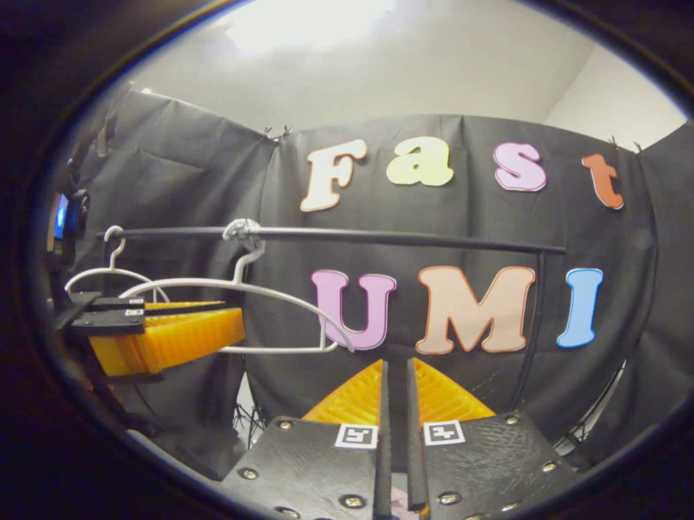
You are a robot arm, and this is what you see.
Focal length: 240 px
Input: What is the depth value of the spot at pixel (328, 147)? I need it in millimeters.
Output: Approximately 932 mm
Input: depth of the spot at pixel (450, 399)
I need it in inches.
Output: Approximately 3.1 in
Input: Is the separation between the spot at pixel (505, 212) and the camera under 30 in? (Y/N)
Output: Y
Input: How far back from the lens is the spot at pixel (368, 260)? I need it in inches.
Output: Approximately 28.0 in
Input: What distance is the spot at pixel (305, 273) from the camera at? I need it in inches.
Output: Approximately 31.7 in
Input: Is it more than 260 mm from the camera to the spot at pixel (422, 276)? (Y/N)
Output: Y
